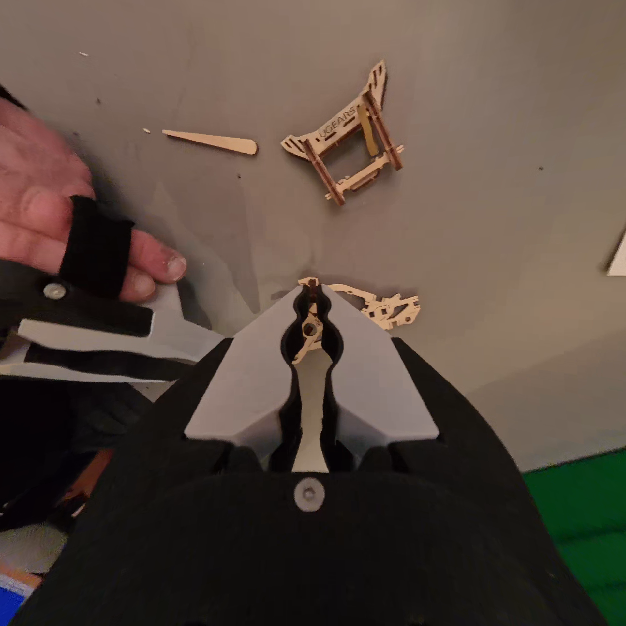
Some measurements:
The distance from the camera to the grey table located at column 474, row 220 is 5.6 inches.
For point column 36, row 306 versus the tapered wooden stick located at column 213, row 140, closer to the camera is point column 36, row 306.
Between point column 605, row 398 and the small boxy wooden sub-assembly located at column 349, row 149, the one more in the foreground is the small boxy wooden sub-assembly located at column 349, row 149.
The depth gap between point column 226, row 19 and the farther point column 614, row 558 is 1.7 inches.
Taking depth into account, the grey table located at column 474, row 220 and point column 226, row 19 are 6.1 inches apart.
